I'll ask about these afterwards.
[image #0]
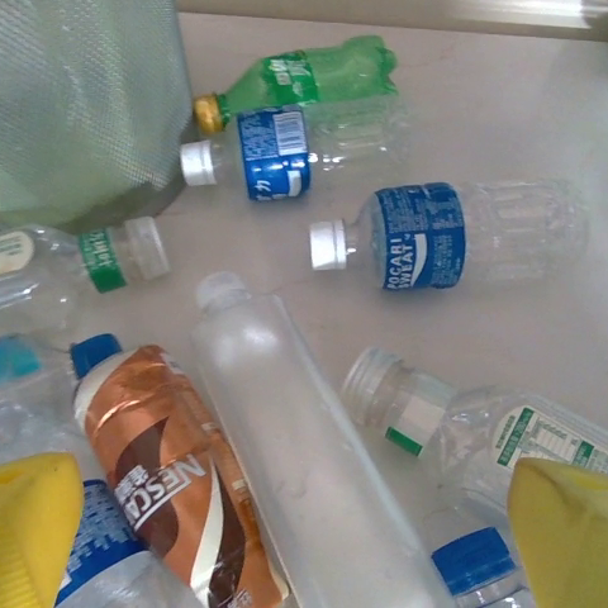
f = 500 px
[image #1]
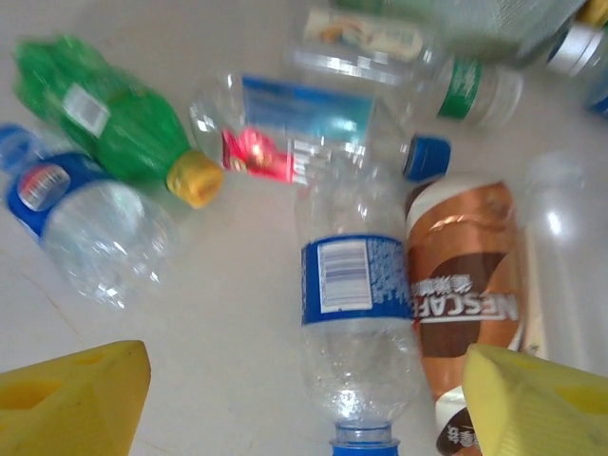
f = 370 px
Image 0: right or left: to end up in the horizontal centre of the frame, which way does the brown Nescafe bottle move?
right

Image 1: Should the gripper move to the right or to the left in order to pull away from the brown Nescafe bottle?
left

